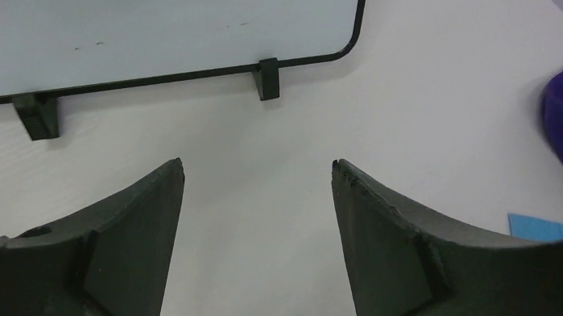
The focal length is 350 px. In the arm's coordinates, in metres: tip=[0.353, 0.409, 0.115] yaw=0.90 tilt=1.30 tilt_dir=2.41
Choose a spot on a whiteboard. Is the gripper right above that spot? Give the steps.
Whiteboard: pixel (61, 10)
Going straight down, the gripper lands at: (228, 208)
Gap right in the image ≈ -0.107 m
Gap up in the image ≈ 0.094 m
Image right, in the arm's axes = (cos(yaw), sin(yaw)) = (cos(0.90), sin(0.90)) = (0.622, 0.783)
Image up, in the arm's axes = (-sin(yaw), cos(yaw)) = (-0.783, 0.622)
Move = gap right × image right + gap up × image up = -0.107 × (0.622, 0.783) + 0.094 × (-0.783, 0.622) = (-0.140, -0.025) m
New position = tip + move = (0.353, 0.409) + (-0.140, -0.025) = (0.213, 0.384) m
Length of the move = √((-0.140)² + (-0.025)²) = 0.142 m
Lined up (within 0.02 m)? 0.142 ≥ 0.02, so no
